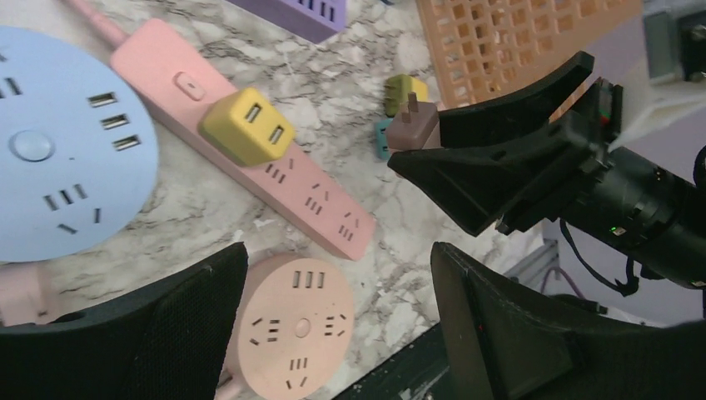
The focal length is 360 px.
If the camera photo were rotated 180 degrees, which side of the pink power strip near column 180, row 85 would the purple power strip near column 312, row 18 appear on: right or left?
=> left
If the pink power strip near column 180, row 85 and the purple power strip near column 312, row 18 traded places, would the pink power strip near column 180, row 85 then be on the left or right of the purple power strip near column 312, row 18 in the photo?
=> right
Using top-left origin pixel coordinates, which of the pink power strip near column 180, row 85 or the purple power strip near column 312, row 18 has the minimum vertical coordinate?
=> the purple power strip
